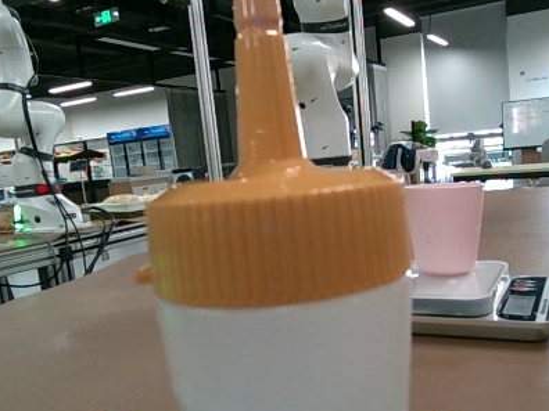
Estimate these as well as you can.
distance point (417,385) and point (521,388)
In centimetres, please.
About 6.8cm

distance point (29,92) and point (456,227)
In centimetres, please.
About 152.0cm

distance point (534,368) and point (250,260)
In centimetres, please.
About 34.4cm

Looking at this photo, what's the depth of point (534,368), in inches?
About 14.0in

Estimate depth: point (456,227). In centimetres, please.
About 47.5cm

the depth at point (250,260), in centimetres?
About 8.8cm

